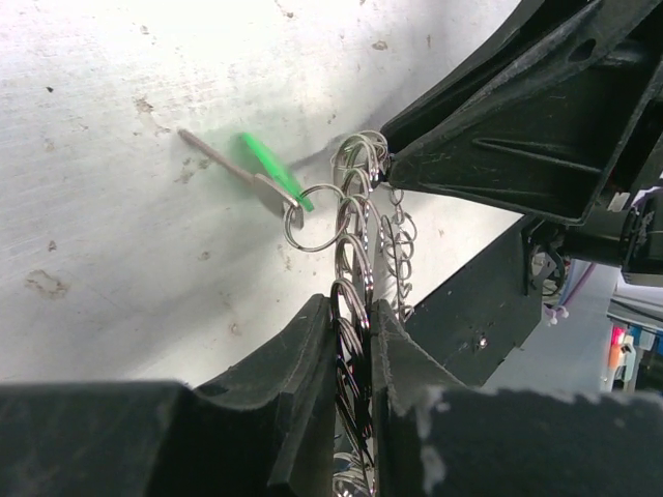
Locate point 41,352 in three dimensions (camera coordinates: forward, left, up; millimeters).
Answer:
(144, 89, -32)

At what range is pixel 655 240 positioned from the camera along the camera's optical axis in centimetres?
35.9

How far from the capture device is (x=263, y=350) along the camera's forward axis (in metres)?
0.097

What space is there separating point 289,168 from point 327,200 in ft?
0.091

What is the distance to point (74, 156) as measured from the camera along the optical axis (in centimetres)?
14.0

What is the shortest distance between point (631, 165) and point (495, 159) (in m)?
0.053

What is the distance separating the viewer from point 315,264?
0.219m

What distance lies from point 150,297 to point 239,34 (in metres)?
0.101

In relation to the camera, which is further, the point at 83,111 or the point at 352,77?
the point at 352,77

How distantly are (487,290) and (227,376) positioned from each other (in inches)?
12.27

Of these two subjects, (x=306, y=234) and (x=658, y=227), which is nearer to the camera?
(x=306, y=234)

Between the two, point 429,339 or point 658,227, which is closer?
point 429,339

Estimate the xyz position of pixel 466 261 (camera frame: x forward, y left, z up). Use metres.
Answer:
(0.327, -0.101, -0.010)

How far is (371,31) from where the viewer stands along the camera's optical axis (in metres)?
0.214

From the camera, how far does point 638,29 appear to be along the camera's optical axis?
140 mm

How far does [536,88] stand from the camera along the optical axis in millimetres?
151

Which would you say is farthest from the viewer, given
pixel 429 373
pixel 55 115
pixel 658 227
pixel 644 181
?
pixel 658 227

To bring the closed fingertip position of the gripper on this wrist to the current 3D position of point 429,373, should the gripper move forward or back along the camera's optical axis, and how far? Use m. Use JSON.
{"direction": "back", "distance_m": 0.067}

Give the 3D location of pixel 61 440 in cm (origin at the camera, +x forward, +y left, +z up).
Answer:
(3.3, 1.9, -1.4)

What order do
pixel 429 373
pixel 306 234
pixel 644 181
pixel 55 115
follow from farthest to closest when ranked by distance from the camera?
pixel 306 234 > pixel 644 181 > pixel 55 115 > pixel 429 373

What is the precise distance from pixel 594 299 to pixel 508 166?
0.566 m

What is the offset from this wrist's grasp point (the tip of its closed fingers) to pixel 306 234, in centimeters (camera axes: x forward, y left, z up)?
(6.2, 1.9, 2.5)

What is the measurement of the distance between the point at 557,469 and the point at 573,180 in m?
0.168

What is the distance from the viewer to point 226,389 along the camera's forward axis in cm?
7.4

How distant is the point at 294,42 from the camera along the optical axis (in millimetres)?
186

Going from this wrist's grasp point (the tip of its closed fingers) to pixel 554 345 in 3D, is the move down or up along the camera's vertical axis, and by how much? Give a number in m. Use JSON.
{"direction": "down", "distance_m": 0.101}

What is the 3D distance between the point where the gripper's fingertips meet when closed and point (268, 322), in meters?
0.068
